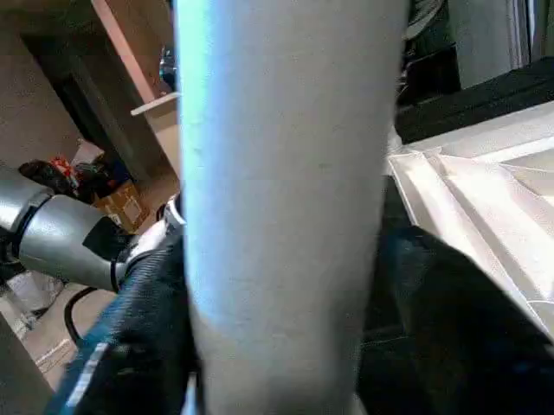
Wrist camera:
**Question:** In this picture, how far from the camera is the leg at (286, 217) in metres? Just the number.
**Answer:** 0.070

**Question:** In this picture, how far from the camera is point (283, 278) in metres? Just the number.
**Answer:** 0.073

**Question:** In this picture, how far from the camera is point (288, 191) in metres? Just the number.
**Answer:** 0.068

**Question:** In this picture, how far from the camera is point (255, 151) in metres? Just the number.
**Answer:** 0.066

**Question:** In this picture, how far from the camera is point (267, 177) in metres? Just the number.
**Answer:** 0.067

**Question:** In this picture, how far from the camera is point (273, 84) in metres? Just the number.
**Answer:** 0.063

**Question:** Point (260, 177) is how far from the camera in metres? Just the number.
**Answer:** 0.067

